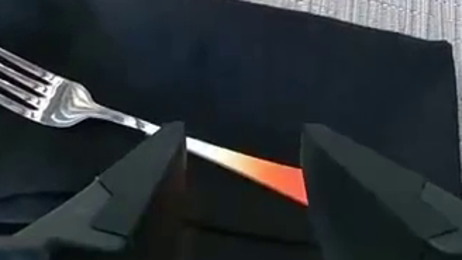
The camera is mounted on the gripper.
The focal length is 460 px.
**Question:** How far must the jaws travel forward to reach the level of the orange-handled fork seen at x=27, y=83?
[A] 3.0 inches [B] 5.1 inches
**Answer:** [A] 3.0 inches

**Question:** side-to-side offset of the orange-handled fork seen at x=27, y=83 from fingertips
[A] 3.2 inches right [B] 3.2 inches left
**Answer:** [B] 3.2 inches left

